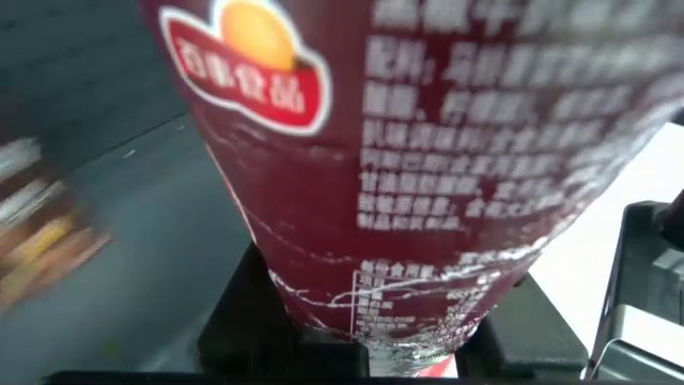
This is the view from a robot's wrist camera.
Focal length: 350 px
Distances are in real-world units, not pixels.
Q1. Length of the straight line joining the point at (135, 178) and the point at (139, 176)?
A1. Approximately 4 millimetres.

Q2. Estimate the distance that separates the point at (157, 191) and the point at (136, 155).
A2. Approximately 39 millimetres.

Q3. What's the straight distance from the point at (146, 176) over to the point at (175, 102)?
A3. It comes to 78 millimetres.

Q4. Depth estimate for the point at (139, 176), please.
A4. Somewhere near 335 millimetres.

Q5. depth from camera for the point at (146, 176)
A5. It's 339 millimetres away.

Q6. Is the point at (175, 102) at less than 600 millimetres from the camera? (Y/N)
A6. Y

